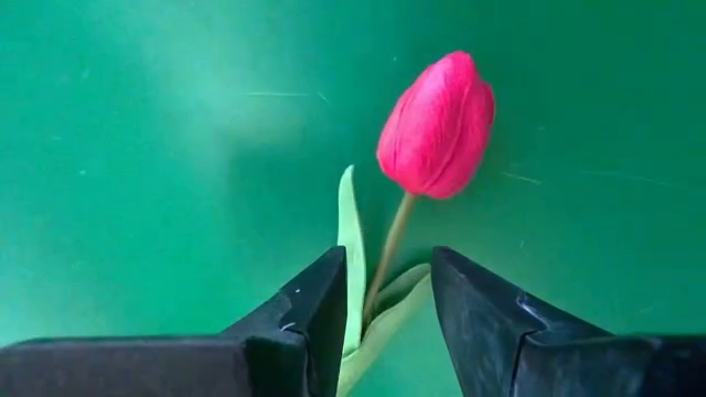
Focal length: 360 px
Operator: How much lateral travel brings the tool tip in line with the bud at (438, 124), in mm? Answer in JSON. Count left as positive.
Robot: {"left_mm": -12}
